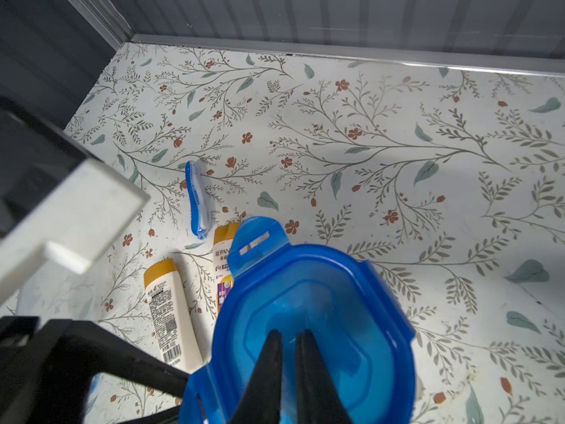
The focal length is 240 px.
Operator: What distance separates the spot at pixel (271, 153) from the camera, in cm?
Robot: Approximately 31.7 cm.
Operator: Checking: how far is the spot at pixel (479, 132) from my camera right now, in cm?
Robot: Approximately 24.9 cm.
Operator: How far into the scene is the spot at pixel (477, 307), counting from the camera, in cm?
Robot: Approximately 20.3 cm.
